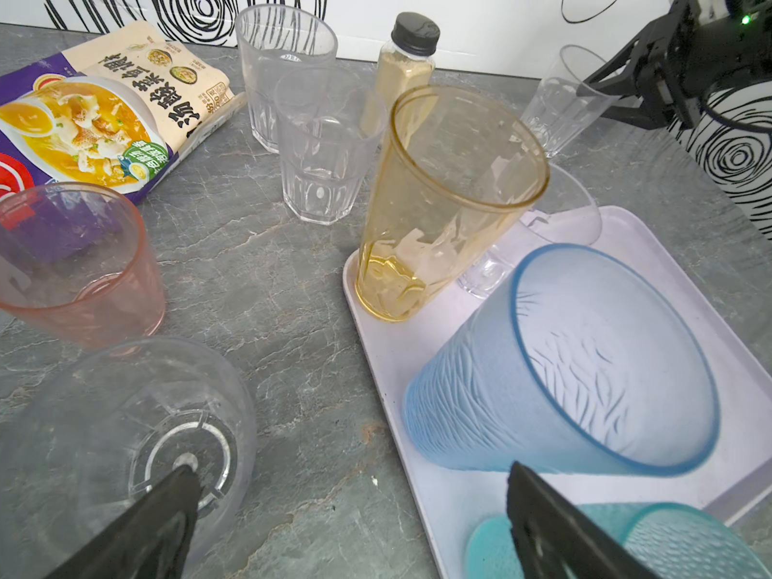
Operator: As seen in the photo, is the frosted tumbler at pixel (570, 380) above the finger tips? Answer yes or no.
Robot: yes
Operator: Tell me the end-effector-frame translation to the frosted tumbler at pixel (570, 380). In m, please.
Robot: right by 0.119 meters, down by 0.030 meters and forward by 0.075 meters
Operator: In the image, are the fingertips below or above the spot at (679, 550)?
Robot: above
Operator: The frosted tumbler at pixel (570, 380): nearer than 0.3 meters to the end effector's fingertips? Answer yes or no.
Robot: yes
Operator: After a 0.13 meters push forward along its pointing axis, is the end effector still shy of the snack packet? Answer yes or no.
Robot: yes
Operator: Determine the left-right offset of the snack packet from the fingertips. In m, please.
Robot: left by 0.213 meters
